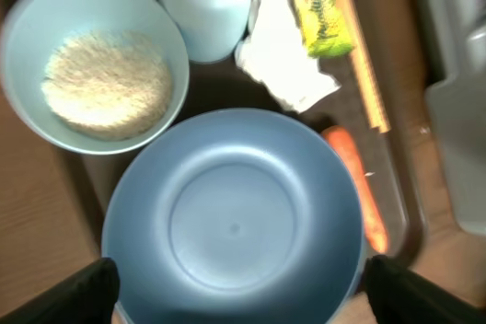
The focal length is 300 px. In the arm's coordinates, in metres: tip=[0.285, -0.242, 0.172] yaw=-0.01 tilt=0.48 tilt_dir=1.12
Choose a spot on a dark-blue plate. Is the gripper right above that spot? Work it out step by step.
Dark-blue plate: pixel (232, 222)
Going straight down, the gripper lands at: (199, 199)
Gap right in the picture: about 0.030 m
Gap up in the picture: about -0.022 m
Picture right, in the arm's axes = (cos(yaw), sin(yaw)) = (cos(-0.01), sin(-0.01)) = (1.000, -0.010)
Picture up, in the arm's axes = (-sin(yaw), cos(yaw)) = (0.010, 1.000)
Move = gap right * picture right + gap up * picture up = 0.030 * (1.000, -0.010) + (-0.022) * (0.010, 1.000) = (0.030, -0.022) m
Target = tip + move = (0.285, -0.242) + (0.030, -0.022) = (0.315, -0.264) m
Distance to move = sqrt(0.030^2 + (-0.022)^2) = 0.037 m
Lined up (within 0.02 m)? 0.037 >= 0.02, so no
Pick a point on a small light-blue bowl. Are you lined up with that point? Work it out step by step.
Small light-blue bowl: pixel (29, 37)
Going straight down, the gripper lands at: (199, 199)
Gap right in the picture: about -0.118 m
Gap up in the picture: about 0.119 m
Picture right, in the arm's axes = (cos(yaw), sin(yaw)) = (cos(-0.01), sin(-0.01)) = (1.000, -0.010)
Picture up, in the arm's axes = (-sin(yaw), cos(yaw)) = (0.010, 1.000)
Move = gap right * picture right + gap up * picture up = -0.118 * (1.000, -0.010) + 0.119 * (0.010, 1.000) = (-0.117, 0.120) m
Target = tip + move = (0.285, -0.242) + (-0.117, 0.120) = (0.168, -0.122) m
Distance to move = sqrt((-0.117)^2 + 0.120^2) = 0.168 m
Lined up (within 0.02 m)? 0.168 >= 0.02, so no
